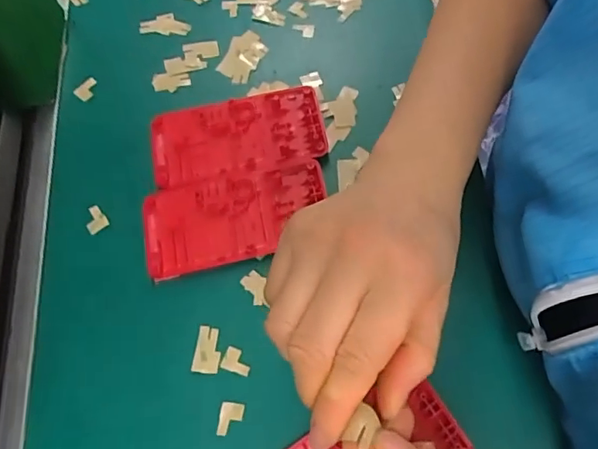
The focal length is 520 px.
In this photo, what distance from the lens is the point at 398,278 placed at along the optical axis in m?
0.197

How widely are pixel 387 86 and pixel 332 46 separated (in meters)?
0.056

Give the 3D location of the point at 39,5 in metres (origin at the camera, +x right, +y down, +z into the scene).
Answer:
(-0.193, -0.164, 0.406)

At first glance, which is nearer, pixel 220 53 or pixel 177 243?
pixel 177 243

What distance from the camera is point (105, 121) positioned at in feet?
1.360

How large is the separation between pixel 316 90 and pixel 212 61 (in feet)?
0.291

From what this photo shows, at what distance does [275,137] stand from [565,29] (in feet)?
0.682

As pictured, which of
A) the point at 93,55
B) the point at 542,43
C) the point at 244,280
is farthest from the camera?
the point at 93,55

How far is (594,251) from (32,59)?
38.0 cm

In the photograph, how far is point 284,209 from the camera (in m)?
0.361

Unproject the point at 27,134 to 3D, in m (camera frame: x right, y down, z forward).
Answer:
(-0.204, -0.069, 0.415)

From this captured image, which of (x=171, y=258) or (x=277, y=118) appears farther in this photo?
(x=277, y=118)

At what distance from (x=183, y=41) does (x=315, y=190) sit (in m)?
0.182

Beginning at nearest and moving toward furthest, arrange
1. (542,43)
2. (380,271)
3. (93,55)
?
(380,271)
(542,43)
(93,55)

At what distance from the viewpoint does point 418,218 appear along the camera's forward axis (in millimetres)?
223

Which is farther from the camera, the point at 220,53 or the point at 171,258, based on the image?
the point at 220,53

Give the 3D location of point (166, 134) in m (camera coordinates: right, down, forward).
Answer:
(-0.095, -0.066, 0.389)

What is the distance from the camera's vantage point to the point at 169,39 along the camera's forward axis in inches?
17.03

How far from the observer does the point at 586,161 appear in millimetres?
223

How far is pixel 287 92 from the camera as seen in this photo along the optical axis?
0.392 metres

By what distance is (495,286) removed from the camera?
1.044ft

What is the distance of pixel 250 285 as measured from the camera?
0.346 metres

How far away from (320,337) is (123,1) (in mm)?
374
